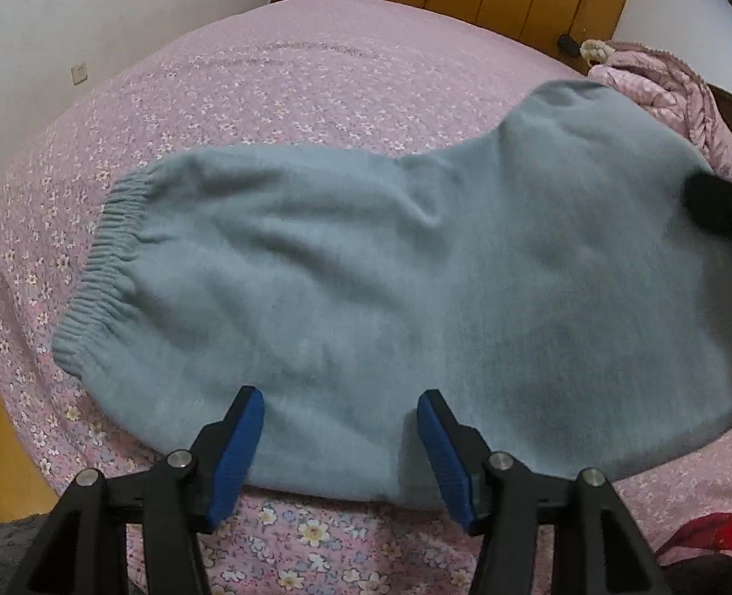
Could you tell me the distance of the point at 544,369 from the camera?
0.123 metres

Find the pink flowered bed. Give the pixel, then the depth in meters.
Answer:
[255, 81], 0.262 meters

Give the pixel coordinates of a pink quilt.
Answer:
(678, 95)

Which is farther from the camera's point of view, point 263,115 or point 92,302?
point 263,115

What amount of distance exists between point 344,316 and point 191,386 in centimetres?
6.6

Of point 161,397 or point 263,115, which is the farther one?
point 263,115

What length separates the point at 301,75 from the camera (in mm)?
282

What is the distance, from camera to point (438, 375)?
0.130 meters

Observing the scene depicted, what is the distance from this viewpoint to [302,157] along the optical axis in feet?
0.522

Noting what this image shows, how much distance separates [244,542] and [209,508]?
0.186ft

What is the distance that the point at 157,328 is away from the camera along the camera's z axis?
11.2 centimetres

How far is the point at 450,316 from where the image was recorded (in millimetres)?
142

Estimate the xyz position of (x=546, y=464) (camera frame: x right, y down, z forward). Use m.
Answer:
(0.077, 0.068, 0.111)

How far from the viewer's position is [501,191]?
0.162 meters

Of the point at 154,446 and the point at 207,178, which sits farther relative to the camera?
the point at 207,178

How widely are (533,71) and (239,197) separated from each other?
0.790m

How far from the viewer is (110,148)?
7.24 inches

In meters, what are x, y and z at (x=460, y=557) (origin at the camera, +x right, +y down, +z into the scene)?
(0.042, 0.107, 0.103)

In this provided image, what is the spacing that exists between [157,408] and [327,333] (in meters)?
0.073
